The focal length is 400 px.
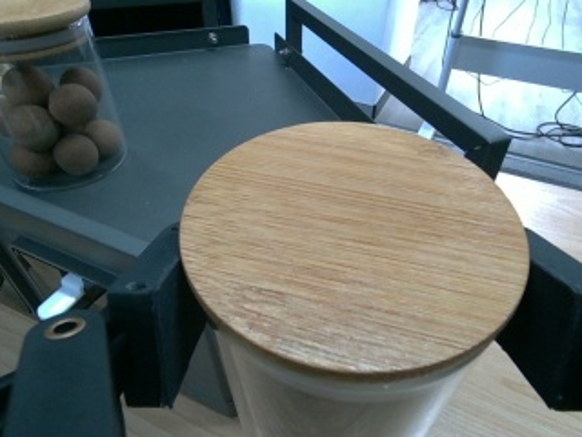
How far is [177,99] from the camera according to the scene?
0.886ft

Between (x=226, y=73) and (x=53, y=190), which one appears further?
(x=226, y=73)

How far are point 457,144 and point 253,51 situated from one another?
0.241 meters

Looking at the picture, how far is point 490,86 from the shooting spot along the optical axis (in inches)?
80.53

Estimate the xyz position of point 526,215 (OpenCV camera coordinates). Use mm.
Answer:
(213, -2, 350)

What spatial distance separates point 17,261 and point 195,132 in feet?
0.370

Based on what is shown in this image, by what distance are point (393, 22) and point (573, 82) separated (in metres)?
0.728

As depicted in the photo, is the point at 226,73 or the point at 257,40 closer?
the point at 226,73

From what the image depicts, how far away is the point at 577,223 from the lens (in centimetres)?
34.5

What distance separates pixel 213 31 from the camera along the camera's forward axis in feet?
1.097

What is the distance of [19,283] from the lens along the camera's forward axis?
211 millimetres

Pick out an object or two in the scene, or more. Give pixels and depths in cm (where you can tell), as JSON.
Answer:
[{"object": "dark-filled jar", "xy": [35, 90], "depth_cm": 16.6}, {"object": "tray floor", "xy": [195, 101], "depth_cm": 26.9}, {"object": "bamboo lid", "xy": [350, 264]}]

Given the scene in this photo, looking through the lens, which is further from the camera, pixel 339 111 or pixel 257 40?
pixel 257 40

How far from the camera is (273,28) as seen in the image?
1.661m

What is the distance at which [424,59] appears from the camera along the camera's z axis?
7.868 feet

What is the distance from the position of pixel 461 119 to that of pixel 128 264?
13.6 cm

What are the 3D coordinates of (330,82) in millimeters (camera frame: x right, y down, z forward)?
(26, -89, 259)

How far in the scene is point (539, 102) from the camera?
6.228 ft
